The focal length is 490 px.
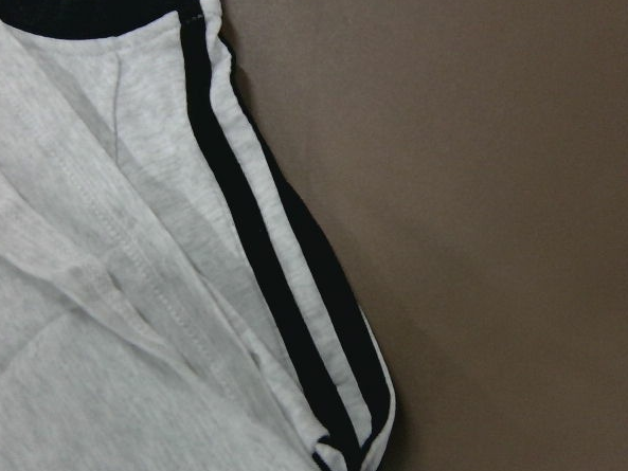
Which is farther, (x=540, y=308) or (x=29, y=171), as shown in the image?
(x=29, y=171)

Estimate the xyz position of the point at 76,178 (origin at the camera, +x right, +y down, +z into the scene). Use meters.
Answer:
(-0.099, -0.024, 0.205)

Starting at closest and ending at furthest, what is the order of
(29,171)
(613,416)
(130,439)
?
(613,416)
(130,439)
(29,171)

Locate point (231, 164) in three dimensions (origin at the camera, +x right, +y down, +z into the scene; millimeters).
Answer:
(-33, -28, 195)

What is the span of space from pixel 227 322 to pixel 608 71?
0.17 meters

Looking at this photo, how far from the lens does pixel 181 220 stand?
0.642 ft

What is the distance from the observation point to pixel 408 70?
189 mm

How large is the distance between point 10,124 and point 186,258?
10.3cm

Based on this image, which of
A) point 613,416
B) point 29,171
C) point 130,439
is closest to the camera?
point 613,416

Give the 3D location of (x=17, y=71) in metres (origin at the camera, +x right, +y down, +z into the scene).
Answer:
(-0.131, -0.073, 0.216)

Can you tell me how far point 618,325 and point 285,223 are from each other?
0.12m

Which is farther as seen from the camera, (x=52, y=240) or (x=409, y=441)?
(x=52, y=240)

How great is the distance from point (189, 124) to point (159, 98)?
0.059 feet

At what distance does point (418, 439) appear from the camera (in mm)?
173

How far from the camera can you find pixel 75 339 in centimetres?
19.6

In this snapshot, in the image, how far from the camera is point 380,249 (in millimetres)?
183

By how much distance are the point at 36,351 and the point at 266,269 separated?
10.1 centimetres

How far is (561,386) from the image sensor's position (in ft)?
0.55

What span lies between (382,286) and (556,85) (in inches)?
3.85

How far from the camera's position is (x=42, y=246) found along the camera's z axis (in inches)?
8.02

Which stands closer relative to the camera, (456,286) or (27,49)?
(456,286)

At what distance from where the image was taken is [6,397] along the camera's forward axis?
0.20 meters

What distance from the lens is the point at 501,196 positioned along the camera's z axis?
0.18 m
